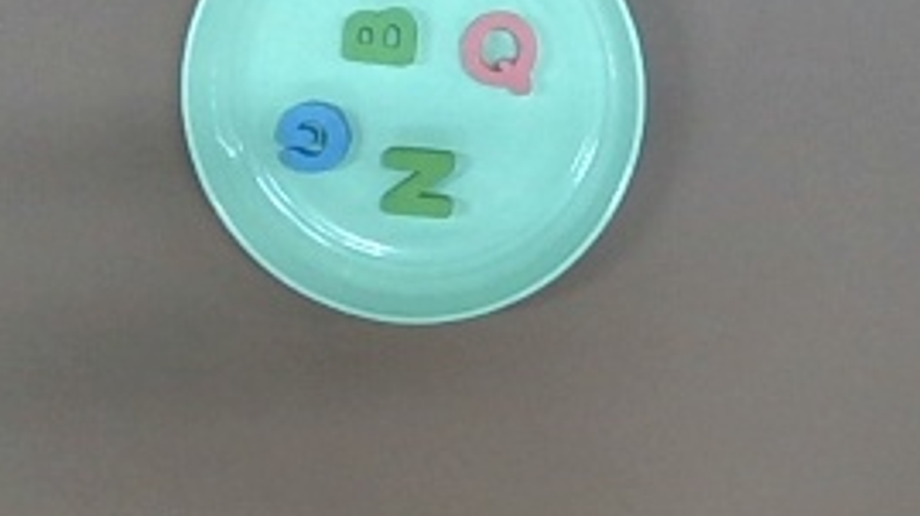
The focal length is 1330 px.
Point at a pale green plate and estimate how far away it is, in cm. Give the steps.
Pixel: (247, 206)
Opposite edges: (182, 93), (644, 93)
Size in pixels = 644 - 182 = 462 px
True size ≈ 19.8 cm
Depth = focal length · true size / size in pixels = 1330 · 19.8 / 462 = 57.0 cm
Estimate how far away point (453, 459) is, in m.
0.62
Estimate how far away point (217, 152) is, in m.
0.58
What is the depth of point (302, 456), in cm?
62.4
